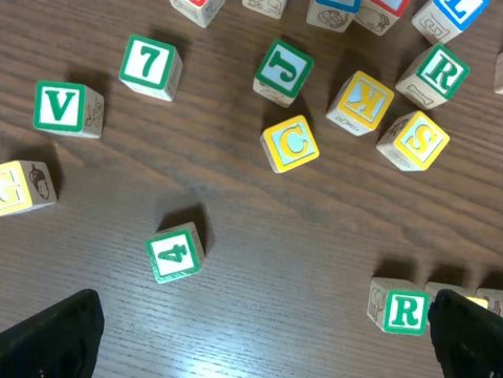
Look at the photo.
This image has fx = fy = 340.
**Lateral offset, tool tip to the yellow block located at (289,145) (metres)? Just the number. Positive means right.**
0.018

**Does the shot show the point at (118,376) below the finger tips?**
yes

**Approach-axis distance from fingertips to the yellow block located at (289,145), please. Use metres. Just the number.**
0.141

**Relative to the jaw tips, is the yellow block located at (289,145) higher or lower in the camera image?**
higher

